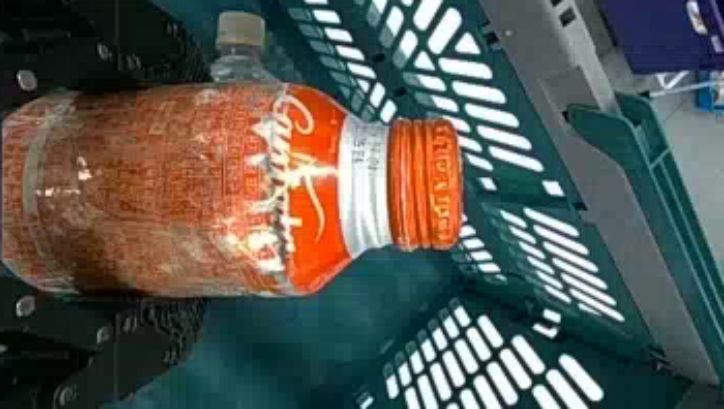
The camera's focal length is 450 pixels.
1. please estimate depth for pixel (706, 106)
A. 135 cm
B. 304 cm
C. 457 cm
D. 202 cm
D
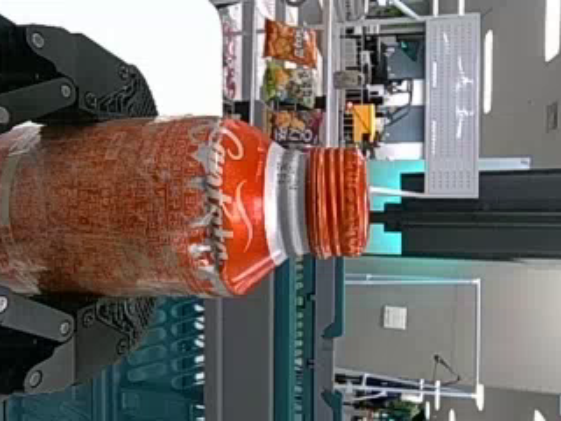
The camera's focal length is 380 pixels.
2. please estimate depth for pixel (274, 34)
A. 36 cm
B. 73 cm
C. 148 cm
C
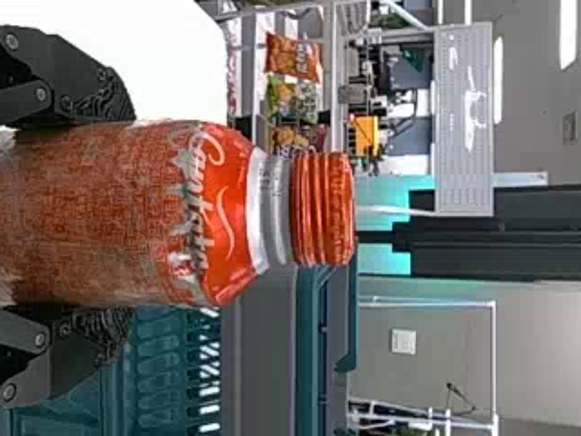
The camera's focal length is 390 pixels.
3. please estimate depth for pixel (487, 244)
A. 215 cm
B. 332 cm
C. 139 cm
C
